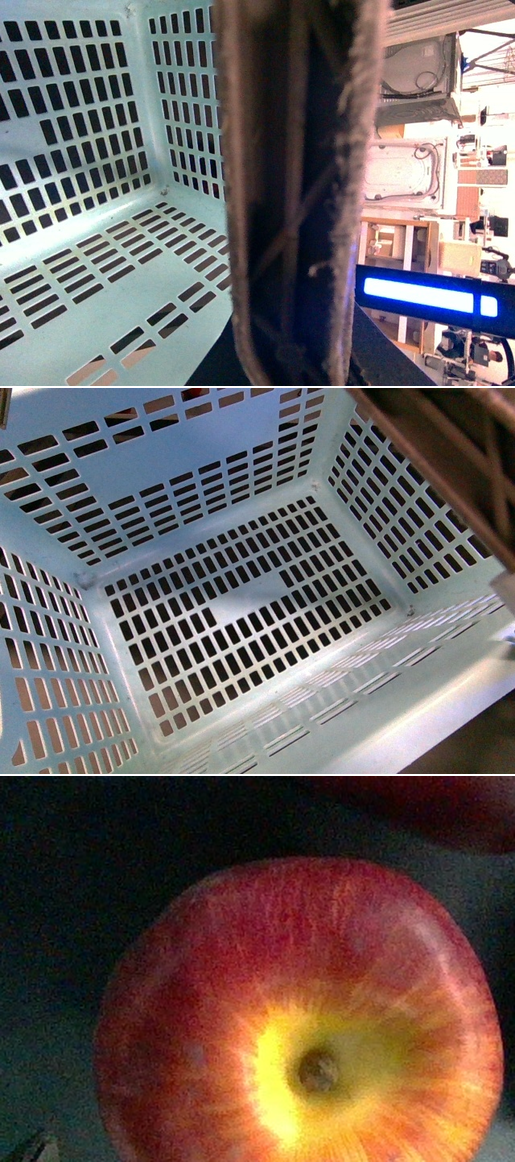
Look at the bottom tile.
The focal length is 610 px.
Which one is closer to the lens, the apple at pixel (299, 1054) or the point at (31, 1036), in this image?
apple at pixel (299, 1054)
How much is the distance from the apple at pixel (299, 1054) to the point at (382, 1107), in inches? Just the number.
0.7
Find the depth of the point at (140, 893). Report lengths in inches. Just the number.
6.5
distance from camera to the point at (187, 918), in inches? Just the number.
4.2
